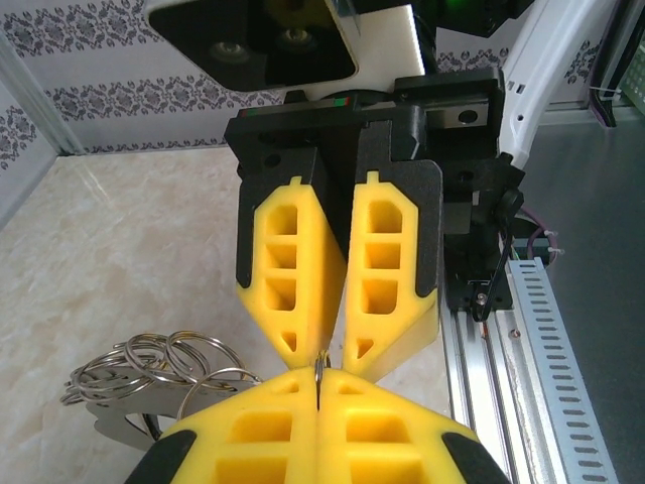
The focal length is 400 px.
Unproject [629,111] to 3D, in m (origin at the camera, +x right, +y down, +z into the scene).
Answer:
(0.509, -0.217, 0.636)

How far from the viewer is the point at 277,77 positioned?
0.116 meters

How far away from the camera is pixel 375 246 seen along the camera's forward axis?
115 mm

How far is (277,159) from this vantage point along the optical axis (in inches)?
5.47

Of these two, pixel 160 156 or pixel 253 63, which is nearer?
pixel 253 63

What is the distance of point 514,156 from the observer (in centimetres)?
37.7

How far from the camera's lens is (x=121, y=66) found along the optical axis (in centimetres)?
71.2

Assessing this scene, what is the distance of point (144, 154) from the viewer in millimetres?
759

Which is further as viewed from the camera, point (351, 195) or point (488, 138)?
point (351, 195)

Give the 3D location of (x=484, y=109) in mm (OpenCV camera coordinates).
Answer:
(54, -43, 126)

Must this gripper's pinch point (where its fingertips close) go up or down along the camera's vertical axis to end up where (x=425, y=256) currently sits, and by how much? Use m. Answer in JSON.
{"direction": "up", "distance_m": 0.031}

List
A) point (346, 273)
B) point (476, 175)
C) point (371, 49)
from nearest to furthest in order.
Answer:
point (371, 49) → point (476, 175) → point (346, 273)

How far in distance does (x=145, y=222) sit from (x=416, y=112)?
1.949ft

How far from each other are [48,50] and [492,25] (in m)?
0.795

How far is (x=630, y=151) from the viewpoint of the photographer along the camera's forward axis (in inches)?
22.97

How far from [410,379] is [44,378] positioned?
0.432m

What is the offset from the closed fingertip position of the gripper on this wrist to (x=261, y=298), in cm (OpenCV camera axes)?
(-1.8, -1.8, 2.9)

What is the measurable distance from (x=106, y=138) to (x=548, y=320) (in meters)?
0.870

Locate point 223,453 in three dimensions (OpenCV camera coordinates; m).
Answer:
(-0.014, 0.031, 0.060)

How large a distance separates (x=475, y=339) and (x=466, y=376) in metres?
0.045

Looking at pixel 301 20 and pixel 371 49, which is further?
pixel 371 49

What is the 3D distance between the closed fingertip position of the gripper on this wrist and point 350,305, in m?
0.027

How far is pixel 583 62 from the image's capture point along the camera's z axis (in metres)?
0.618

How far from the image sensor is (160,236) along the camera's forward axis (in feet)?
1.990

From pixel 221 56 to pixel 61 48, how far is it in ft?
2.587

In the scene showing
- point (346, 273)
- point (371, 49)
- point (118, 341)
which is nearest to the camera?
point (371, 49)

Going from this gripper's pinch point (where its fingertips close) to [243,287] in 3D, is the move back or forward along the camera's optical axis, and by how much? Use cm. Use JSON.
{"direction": "forward", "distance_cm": 3.2}
